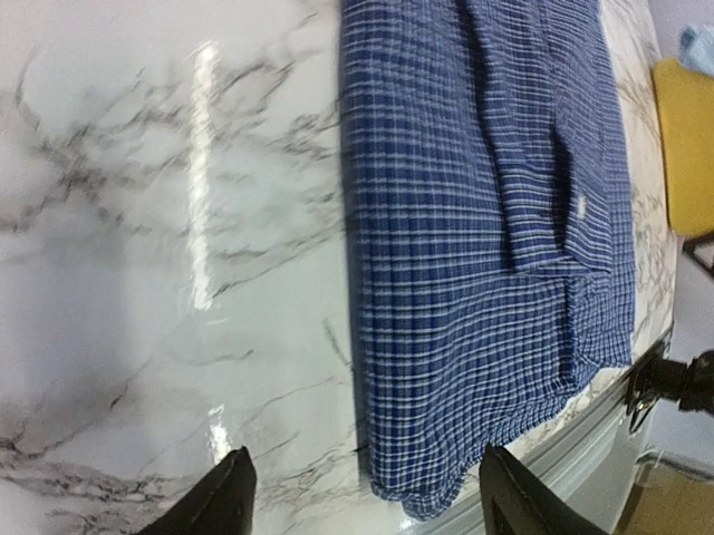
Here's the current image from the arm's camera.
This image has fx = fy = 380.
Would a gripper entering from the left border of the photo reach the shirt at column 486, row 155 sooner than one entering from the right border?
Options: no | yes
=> no
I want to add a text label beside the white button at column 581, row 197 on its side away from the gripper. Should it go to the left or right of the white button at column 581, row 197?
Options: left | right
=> right
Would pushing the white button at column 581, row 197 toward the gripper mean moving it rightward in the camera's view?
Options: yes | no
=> no
